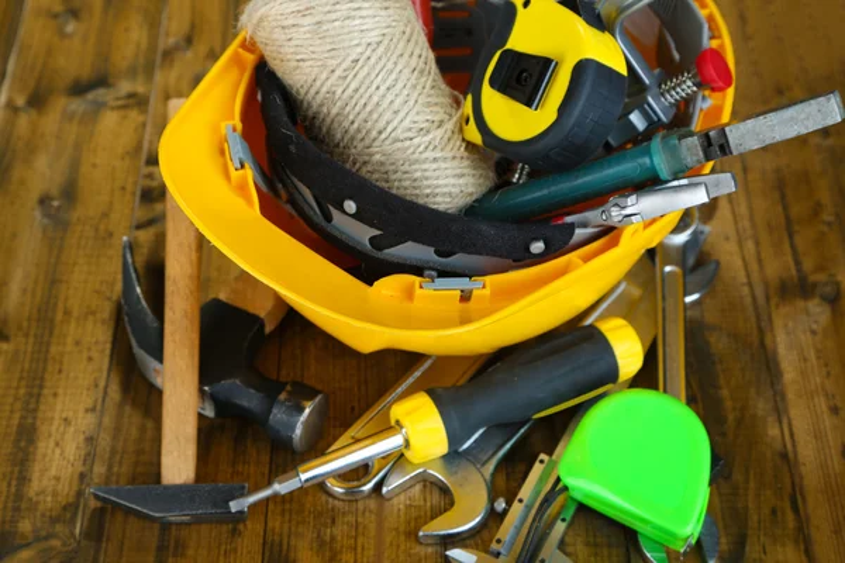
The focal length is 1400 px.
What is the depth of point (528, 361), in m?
0.730
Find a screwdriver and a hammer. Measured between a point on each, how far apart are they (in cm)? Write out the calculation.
Screwdriver: at (483, 403), depth ≈ 71.5 cm
Hammer: at (218, 370), depth ≈ 74.7 cm
Offset across the image ≈ 14.1 cm
Depth offset = 74.7 − 71.5 = 3.2 cm
Distance = √(offset across the image² + depth offset²) = √(14.1² + 3.2²) = 14.5 cm
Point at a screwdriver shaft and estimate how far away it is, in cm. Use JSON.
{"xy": [327, 466], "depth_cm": 70.1}
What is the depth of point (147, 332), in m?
0.759
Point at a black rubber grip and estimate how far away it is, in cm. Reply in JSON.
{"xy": [528, 383], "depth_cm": 71.9}
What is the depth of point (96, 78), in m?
0.898
